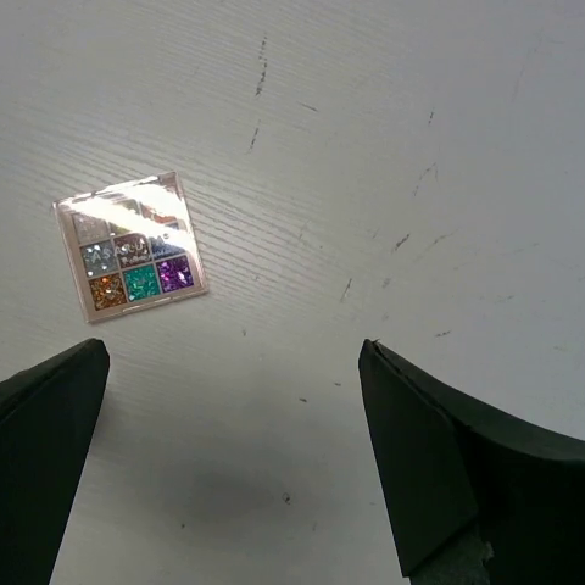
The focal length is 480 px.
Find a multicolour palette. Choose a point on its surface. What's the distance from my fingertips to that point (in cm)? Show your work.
Where the fingertips would meet: at (232, 353), depth ≈ 14.9 cm
Multicolour palette: at (128, 238), depth ≈ 27.2 cm
Forward = object depth − fingertip depth = 27.2 − 14.9 = 12.3 cm
Right of the fingertips ≈ -6.4 cm
Down from the fingertips ≈ -5.2 cm
Distance = √(forward² + right² + down²) = √(12.3² + (-6.4)² + (-5.2)²) = 14.8 cm
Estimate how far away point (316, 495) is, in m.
0.28
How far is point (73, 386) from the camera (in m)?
0.12
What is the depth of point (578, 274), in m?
0.30
